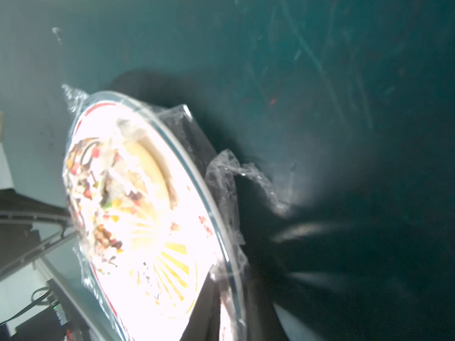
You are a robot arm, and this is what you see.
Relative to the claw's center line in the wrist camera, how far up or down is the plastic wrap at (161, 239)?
up 0.004 m
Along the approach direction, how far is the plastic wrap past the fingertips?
0.020 m
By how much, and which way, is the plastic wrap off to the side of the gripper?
left 0.039 m
